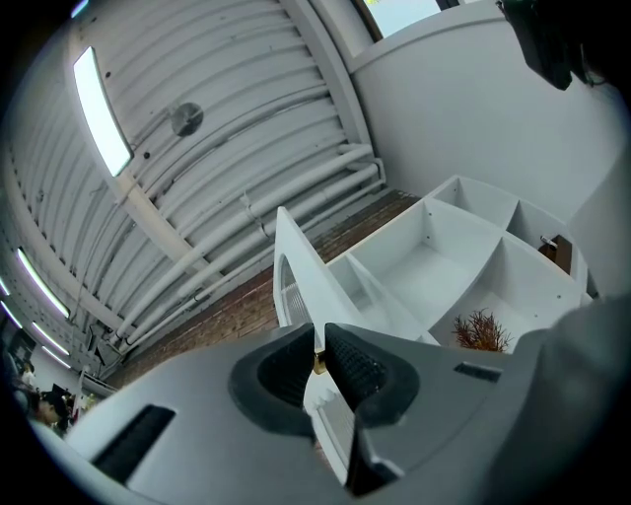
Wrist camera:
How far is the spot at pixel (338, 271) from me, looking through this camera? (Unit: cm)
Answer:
Estimated at 51.3cm.
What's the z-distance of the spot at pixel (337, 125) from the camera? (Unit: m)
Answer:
Close to 1.115m.
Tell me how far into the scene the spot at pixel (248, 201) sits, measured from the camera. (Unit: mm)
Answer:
898mm from the camera.
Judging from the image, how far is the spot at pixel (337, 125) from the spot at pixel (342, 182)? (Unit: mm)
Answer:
Somewhere around 666mm.
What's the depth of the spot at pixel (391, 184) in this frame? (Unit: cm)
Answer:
It's about 122.6cm away.
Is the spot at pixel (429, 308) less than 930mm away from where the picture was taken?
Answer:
yes
